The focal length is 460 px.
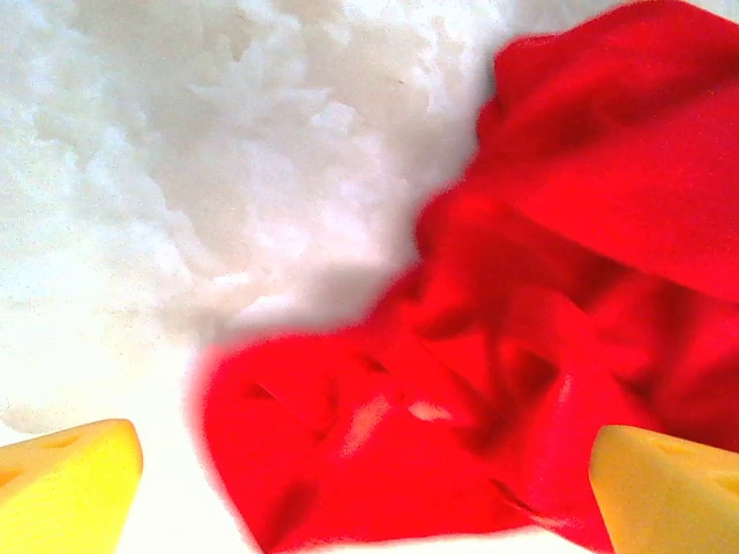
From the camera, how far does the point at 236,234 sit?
0.609 feet

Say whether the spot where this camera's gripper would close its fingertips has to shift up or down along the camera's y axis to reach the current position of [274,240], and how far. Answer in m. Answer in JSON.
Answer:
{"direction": "up", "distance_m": 0.051}

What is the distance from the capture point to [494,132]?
0.218 m

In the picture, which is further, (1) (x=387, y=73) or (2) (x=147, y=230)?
(1) (x=387, y=73)

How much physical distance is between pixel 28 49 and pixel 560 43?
219mm

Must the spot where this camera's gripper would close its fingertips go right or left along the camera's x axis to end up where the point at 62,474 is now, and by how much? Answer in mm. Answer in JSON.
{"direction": "left", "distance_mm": 49}

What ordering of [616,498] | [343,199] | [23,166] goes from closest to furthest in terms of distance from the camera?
[616,498]
[23,166]
[343,199]

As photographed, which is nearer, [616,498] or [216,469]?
[616,498]

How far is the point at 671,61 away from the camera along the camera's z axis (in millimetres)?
186

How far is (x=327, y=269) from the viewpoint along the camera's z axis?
0.656 feet

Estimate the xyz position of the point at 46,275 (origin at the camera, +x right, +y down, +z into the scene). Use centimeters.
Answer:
(-11.2, -0.2, 16.0)

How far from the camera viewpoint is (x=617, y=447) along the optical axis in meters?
0.086

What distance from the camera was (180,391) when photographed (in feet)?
0.574

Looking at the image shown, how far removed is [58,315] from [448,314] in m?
0.149

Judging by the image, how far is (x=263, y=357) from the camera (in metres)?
0.184

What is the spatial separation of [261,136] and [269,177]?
0.057 ft

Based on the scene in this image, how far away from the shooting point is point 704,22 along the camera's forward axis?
0.185 m

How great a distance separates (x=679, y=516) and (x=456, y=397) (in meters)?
0.122

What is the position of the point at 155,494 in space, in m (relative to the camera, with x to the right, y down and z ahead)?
(-0.078, 0.081, 0.170)

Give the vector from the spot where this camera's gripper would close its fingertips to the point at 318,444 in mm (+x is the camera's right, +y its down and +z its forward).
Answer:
(-19, 33, 93)

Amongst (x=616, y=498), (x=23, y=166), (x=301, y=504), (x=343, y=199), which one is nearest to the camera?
(x=616, y=498)

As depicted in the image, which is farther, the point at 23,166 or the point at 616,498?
the point at 23,166

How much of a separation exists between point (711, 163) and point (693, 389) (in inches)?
3.22

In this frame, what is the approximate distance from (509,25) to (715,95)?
0.380 ft

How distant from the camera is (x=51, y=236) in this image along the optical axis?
0.161 m

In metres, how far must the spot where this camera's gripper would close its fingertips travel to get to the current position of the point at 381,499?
0.119

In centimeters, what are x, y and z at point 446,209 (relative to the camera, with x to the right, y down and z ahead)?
(3.7, -3.1, 19.7)
